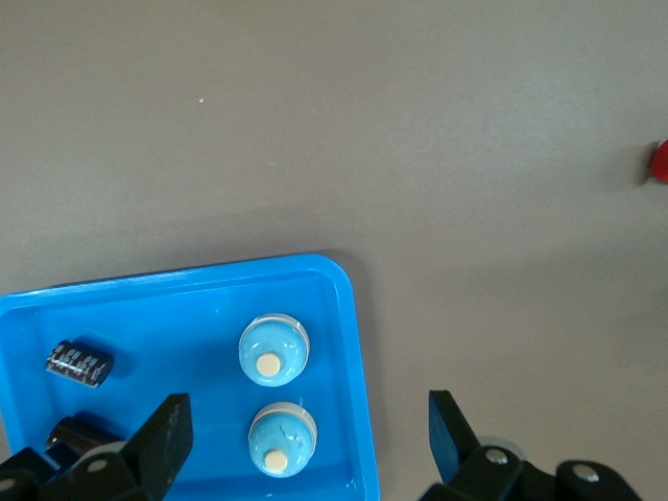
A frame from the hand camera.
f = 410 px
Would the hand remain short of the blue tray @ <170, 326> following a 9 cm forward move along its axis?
yes
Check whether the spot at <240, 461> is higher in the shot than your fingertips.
no
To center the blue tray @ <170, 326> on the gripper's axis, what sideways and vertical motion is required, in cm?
left by 14.2 cm, down by 3.4 cm
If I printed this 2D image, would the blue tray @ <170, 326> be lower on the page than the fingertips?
no
